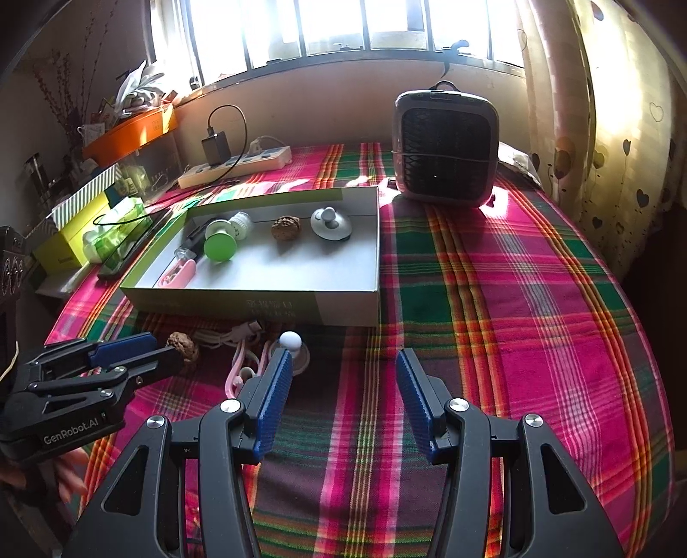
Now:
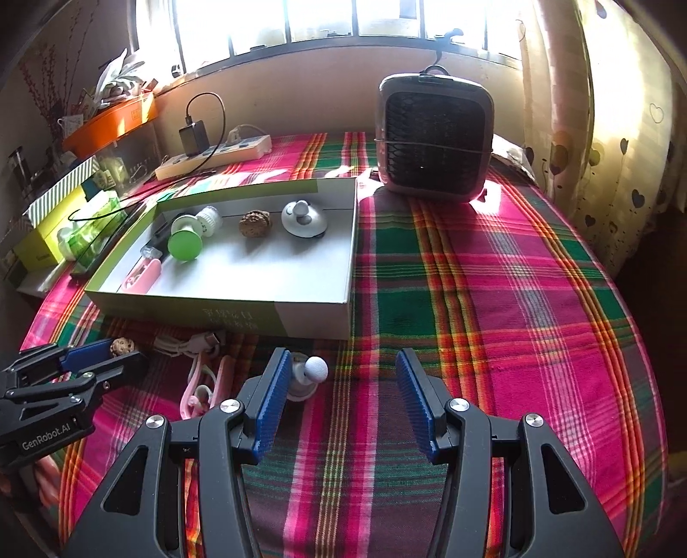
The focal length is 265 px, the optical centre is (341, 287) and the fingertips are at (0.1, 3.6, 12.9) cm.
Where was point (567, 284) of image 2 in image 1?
[569, 279]
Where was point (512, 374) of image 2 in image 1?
[519, 355]
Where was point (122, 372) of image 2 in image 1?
[156, 367]
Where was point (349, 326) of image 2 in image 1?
[377, 315]
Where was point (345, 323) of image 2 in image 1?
[374, 312]
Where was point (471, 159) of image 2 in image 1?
[480, 167]
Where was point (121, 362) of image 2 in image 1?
[155, 357]
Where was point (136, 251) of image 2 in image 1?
[170, 252]
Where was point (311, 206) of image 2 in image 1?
[338, 212]
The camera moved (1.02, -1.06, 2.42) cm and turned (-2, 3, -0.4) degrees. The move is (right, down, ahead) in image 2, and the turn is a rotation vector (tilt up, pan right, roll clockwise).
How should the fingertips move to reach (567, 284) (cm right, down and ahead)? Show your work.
Same point in image 1: (569, 279)
Lens distortion: too large to triangulate
Depth by eye ≈ 17.0 cm
Right of the camera ≈ 20.0 cm
Down from the camera ≈ -0.3 cm
Offset = (right, down, depth) - fingertips = (20.0, -0.3, 17.0) - (0.1, 3.6, 12.9) = (19.9, -3.9, 4.1) cm
If I closed now, would that point be between the fingertips? no
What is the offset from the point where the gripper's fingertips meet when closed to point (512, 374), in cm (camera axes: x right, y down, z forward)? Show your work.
Same point in image 1: (519, 355)
Lens distortion: too large to triangulate
Depth by eye ≈ 12.8 cm
Right of the camera ≈ 10.2 cm
Down from the camera ≈ 5.2 cm
Offset = (right, down, depth) - fingertips = (10.2, 5.2, 12.8) - (0.1, 3.6, 12.9) = (10.1, 1.6, -0.1) cm
If I closed now, would that point be between the fingertips? no
